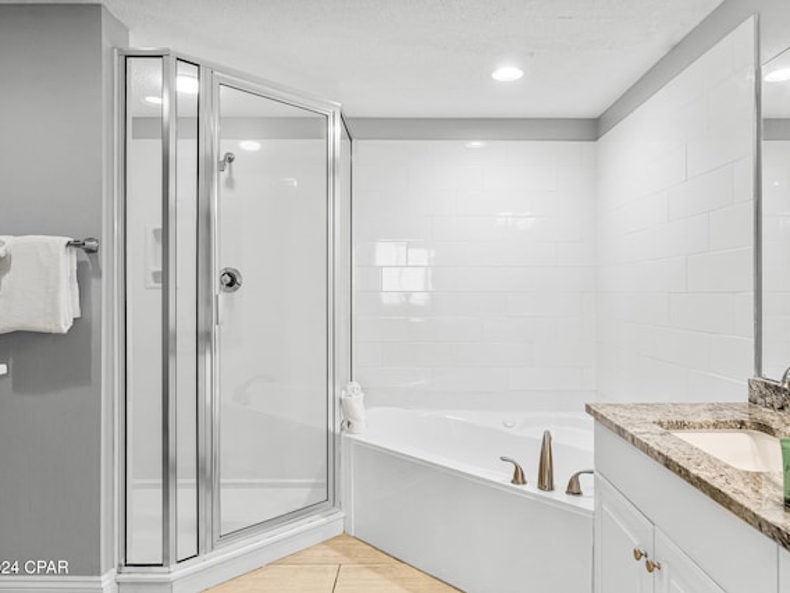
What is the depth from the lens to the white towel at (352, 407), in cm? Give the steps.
Opposite edges: (350, 381), (355, 433)
True span across the line of sight ≈ 27.4 cm
Span in pixels = √((355 - 350)² + (433 - 381)²) = 52 px
Focal length ≈ 570 px
Depth = focal length × true span / span in pixels = 570 × 27.4 / 52 = 300.3 cm
